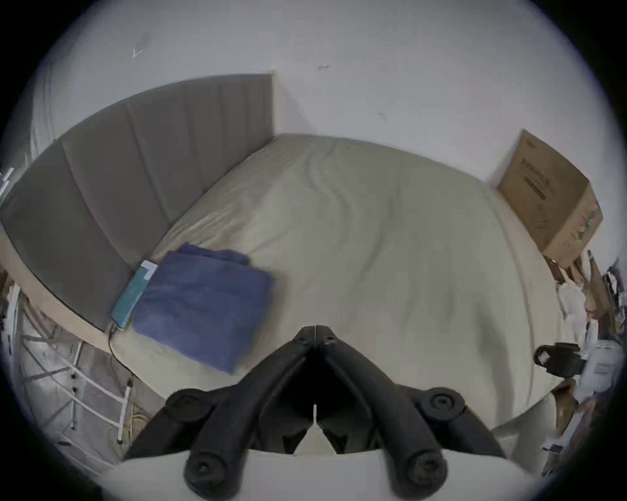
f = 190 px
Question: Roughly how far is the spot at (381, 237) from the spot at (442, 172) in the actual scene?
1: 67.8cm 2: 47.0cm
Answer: 1: 67.8cm

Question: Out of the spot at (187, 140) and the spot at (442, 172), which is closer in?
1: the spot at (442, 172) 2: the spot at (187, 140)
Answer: 2: the spot at (187, 140)

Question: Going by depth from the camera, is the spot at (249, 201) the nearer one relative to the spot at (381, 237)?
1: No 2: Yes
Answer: 1: No

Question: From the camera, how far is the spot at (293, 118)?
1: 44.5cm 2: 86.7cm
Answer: 2: 86.7cm

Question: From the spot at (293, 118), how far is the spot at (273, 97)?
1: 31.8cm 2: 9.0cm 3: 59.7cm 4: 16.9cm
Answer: 4: 16.9cm

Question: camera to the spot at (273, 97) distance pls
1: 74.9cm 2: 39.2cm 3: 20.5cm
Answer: 1: 74.9cm

